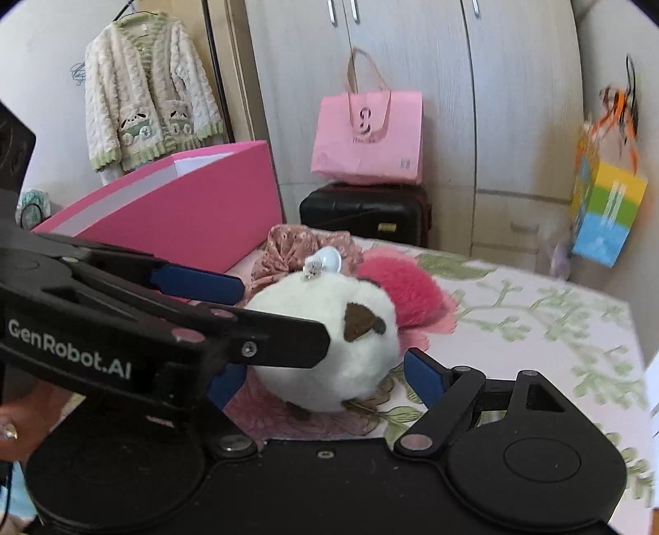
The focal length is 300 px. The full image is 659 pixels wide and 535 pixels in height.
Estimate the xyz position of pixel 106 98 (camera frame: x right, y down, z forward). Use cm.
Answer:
(-76.2, -65.3, 71.8)

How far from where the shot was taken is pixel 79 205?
0.293 meters

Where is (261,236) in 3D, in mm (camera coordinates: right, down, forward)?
(-71, -55, 341)

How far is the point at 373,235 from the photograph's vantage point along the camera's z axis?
0.807 metres

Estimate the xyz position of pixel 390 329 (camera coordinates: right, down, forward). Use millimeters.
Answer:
(30, 20, 139)

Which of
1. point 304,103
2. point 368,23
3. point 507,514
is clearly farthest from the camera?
point 304,103

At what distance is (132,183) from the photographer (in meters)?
0.357

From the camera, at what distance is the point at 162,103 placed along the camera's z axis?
891 millimetres

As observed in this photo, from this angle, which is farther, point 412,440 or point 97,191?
point 97,191

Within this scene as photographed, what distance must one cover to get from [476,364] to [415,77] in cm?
84.8

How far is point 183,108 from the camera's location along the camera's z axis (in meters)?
0.971

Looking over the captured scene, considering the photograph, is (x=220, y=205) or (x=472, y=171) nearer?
(x=220, y=205)

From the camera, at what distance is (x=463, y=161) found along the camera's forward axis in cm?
79.2

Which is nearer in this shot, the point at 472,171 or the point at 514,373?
the point at 514,373

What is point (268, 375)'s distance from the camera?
0.453ft

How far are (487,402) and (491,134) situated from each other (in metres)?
0.887

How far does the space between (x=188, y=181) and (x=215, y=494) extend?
0.829ft

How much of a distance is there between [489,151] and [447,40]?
350 millimetres

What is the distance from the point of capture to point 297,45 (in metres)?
0.762

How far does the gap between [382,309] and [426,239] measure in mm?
768

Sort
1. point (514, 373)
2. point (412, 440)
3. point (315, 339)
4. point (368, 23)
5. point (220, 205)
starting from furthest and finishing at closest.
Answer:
point (368, 23) > point (220, 205) > point (514, 373) > point (315, 339) > point (412, 440)

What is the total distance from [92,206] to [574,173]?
1.116 metres

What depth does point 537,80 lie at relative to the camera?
0.544 metres
